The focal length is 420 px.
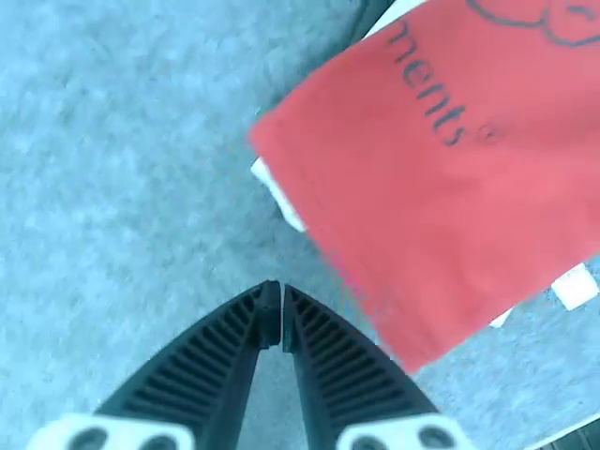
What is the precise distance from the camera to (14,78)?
0.795ft

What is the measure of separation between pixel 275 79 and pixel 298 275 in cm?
11.8

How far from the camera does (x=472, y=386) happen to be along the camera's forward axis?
28.1cm

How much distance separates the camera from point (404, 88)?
198 mm

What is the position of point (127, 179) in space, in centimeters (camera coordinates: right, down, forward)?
(-10.8, -2.7, 25.3)

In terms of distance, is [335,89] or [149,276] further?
[149,276]

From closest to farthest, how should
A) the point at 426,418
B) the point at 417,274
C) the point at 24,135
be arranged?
1. the point at 426,418
2. the point at 417,274
3. the point at 24,135

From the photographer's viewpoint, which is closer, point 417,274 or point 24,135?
point 417,274

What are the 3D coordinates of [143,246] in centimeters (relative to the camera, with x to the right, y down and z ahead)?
(-10.1, 1.3, 26.0)

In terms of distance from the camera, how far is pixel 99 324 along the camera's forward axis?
267 mm

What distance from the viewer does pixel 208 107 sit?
247 millimetres

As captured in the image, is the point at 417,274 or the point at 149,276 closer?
the point at 417,274

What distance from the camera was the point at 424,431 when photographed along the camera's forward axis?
7.5 centimetres

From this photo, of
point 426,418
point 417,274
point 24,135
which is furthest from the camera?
point 24,135

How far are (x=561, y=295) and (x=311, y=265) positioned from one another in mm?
134

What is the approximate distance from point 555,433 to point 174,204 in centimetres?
29.6

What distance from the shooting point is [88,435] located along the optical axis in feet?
0.235

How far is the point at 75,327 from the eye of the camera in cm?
26.7

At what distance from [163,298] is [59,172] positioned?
0.317ft

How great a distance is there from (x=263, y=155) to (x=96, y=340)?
0.556 feet

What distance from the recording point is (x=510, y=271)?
0.193 metres

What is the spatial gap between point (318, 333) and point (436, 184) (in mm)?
112

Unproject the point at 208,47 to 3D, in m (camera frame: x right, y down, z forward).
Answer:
(-0.057, -0.102, 0.242)
